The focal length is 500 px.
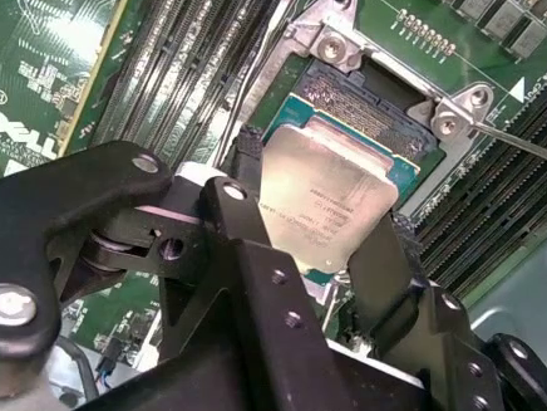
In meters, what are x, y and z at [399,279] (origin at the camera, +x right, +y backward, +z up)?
(0.033, -0.131, -0.020)

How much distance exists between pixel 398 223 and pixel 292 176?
3.5 centimetres

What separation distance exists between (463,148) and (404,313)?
76mm

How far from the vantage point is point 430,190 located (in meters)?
0.184

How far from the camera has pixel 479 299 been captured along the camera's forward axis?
207mm

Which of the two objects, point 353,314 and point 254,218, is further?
point 353,314

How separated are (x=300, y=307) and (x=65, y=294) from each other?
0.148 ft

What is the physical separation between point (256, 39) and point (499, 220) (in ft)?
0.360

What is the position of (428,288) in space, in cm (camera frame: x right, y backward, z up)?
(3.9, -12.4, -2.1)

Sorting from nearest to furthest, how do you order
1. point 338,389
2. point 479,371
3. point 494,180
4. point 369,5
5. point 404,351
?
point 338,389 < point 479,371 < point 404,351 < point 369,5 < point 494,180

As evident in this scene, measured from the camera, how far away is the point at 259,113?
17.2cm

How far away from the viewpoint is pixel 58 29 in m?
0.162

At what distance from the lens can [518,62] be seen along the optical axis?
0.160 metres

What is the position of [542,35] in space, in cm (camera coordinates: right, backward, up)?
(8.1, -15.0, 5.1)

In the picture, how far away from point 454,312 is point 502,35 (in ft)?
0.285

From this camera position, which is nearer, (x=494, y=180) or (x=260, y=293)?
(x=260, y=293)

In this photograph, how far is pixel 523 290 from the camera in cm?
19.3

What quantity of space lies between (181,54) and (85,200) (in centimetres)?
8.9

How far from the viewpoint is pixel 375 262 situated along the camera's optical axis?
145 millimetres

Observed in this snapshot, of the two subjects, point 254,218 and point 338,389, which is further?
point 254,218

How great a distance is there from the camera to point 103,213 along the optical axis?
91mm

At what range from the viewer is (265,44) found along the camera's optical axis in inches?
6.31

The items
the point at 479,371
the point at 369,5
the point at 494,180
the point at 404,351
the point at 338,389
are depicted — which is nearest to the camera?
the point at 338,389
